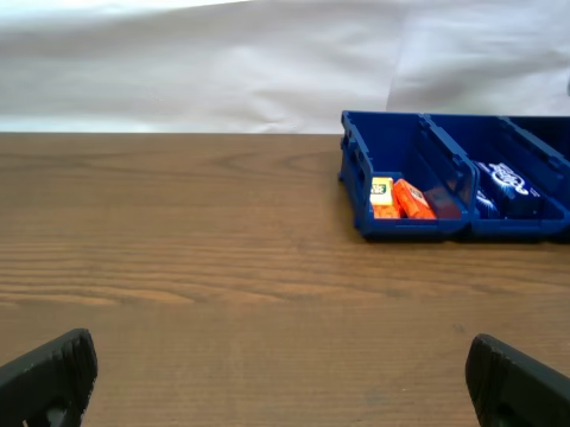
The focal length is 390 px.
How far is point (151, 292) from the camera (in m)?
0.33
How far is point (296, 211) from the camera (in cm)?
43.4
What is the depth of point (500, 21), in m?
0.53
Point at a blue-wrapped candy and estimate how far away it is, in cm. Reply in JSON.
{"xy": [517, 199], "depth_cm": 37.9}
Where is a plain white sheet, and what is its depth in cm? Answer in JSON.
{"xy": [71, 65], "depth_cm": 55.0}
